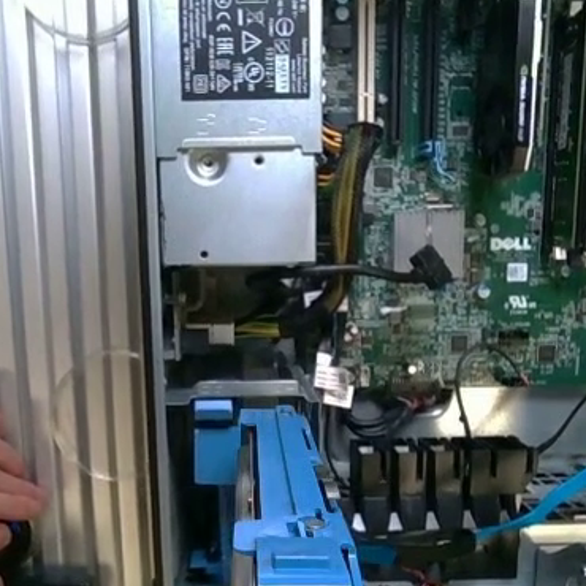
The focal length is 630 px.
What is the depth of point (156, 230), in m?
0.251
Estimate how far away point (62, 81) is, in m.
0.405
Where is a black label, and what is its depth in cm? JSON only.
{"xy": [246, 29], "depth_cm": 23.9}
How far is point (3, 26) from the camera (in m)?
0.399
